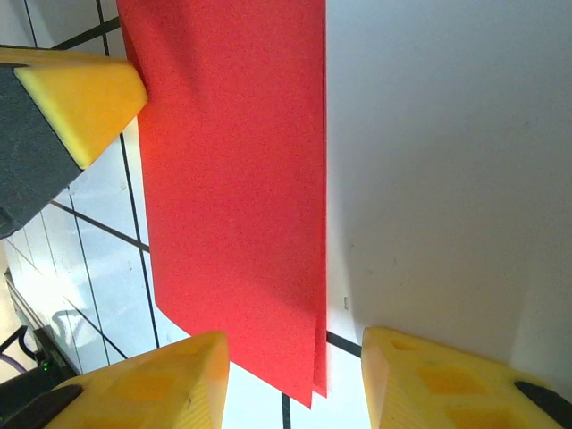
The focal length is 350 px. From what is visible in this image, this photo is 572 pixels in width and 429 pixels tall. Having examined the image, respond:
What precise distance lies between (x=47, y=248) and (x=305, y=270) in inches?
12.87

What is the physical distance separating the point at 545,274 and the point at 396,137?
3.8cm

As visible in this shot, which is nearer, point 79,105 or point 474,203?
point 474,203

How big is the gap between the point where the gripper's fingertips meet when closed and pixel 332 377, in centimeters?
2.3

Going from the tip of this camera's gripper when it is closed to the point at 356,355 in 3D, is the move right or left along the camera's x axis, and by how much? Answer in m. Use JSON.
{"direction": "right", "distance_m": 0.018}

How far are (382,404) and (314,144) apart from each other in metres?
0.06

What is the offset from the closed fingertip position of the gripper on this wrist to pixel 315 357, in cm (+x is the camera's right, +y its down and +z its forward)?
(0.7, 0.9, 1.6)

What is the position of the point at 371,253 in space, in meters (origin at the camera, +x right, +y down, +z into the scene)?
(0.021, 0.009, 0.086)

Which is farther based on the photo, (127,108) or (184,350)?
(127,108)

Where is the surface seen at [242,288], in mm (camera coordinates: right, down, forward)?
(-15, 25, 125)

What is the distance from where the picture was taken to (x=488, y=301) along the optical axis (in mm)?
70

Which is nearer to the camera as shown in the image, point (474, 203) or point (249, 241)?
point (474, 203)

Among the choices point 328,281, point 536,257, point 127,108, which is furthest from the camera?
point 127,108

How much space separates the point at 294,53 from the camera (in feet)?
0.28

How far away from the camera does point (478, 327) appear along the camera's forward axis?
73 millimetres

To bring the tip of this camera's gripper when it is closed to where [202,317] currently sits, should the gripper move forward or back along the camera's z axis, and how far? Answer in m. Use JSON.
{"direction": "forward", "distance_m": 0.058}

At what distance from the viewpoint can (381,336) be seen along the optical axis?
8.3 cm

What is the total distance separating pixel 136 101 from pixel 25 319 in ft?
2.04

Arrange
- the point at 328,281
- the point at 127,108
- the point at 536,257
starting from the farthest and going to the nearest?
the point at 127,108 → the point at 328,281 → the point at 536,257

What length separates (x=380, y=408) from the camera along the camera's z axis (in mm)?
77

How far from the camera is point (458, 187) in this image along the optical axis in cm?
6.9

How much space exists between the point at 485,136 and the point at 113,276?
22.0 centimetres

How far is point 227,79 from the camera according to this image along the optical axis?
4.15 inches

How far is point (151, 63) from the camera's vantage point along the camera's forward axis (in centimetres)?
13.0

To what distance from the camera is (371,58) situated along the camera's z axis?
0.242 feet

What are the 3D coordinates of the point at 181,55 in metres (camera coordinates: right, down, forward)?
(-0.035, -0.054, 0.117)
